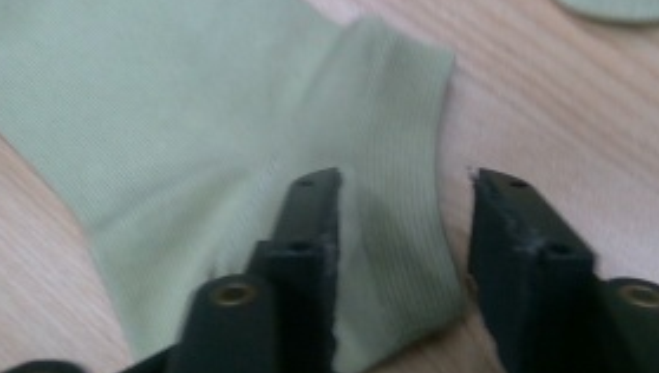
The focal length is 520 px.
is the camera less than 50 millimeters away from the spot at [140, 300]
Nope.
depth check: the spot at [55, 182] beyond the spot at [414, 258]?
Yep.
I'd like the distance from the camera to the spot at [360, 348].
Roughly 93 millimeters.
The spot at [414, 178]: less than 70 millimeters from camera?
Nope.
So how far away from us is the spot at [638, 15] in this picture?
Roughly 129 millimeters.
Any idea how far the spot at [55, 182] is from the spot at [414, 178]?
Roughly 86 millimeters.
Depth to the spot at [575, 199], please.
Roughly 115 millimeters.
